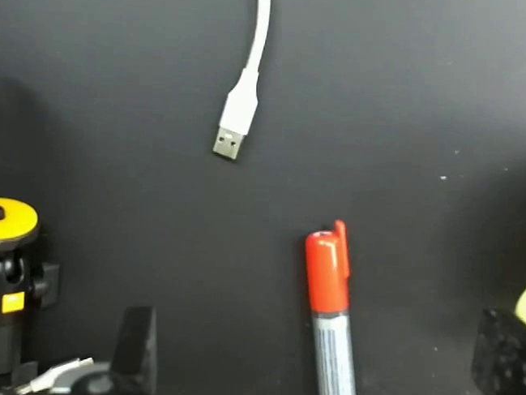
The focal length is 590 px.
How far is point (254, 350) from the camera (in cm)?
30.7
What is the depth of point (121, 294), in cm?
30.5
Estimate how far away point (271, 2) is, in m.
0.27
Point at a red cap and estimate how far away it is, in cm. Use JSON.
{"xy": [324, 242], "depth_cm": 27.5}
